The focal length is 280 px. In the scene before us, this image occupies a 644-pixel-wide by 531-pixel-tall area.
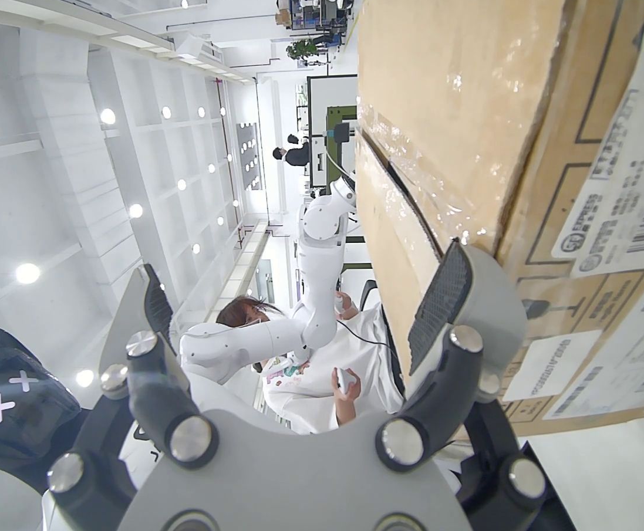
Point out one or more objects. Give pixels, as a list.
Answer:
- cardboard box [439, 67]

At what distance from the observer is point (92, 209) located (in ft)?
12.94

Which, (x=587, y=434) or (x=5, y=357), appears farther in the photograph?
(x=5, y=357)

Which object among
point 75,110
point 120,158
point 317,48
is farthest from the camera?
point 317,48

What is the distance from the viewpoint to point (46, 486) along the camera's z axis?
0.38 metres

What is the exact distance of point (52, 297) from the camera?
3.60 m

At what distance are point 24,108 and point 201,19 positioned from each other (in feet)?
13.02

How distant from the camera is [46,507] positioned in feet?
1.16

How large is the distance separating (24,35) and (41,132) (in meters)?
1.27

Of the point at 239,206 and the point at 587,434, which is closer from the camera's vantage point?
the point at 587,434

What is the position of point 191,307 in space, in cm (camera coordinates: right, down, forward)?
(-286.5, 90.9, 598.1)

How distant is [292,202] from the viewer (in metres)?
7.14

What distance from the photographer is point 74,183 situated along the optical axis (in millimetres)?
3645

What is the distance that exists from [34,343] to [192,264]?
3.07 meters

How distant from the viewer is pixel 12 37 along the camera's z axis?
9.192 feet

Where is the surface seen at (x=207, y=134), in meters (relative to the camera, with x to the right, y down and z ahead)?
(-2.918, -3.288, 6.640)

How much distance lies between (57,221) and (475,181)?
5.27m

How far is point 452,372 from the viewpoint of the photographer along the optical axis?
73 mm
